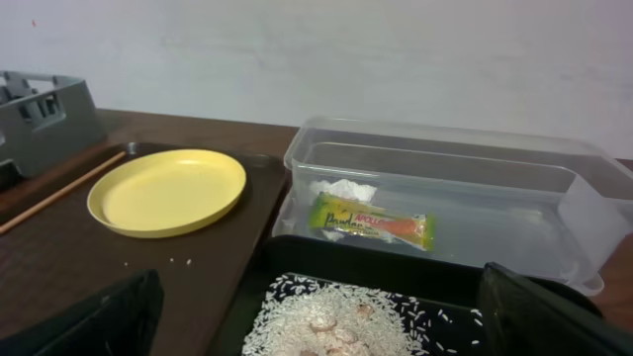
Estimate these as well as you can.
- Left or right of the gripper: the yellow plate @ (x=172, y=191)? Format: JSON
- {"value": "left"}
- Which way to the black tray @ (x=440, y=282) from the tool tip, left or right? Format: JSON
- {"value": "right"}
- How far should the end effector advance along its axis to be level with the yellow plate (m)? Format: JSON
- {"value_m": 0.301}
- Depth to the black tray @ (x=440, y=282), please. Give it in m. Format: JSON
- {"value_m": 0.276}
